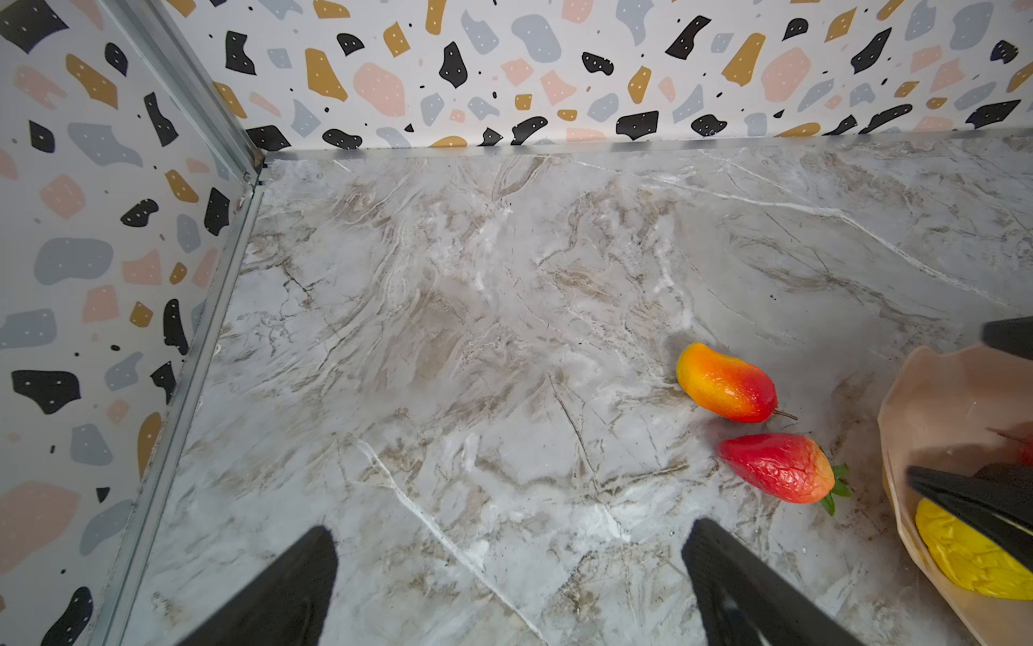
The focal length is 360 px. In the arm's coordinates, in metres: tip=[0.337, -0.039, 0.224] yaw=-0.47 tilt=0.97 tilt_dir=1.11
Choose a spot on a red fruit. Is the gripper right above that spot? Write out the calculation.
Red fruit: pixel (780, 461)
Going straight down, the gripper lands at: (506, 551)
Error right in the picture ≈ 0.202 m
Error up in the picture ≈ 0.053 m
Picture right, in the arm's axes = (cos(yaw), sin(yaw)) = (cos(-0.47), sin(-0.47)) = (0.892, -0.453)
Picture up, in the arm's axes = (-sin(yaw), cos(yaw)) = (0.453, 0.892)
Move = error right × picture right + error up × picture up = 0.202 × (0.892, -0.453) + 0.053 × (0.453, 0.892) = (0.204, -0.044) m
Target = tip + move = (0.337, -0.039) + (0.204, -0.044) = (0.541, -0.083) m
Distance to move = √(0.204² + (-0.044)²) = 0.209 m
Lined up (within 0.02 m)? 0.209 ≥ 0.02, so no
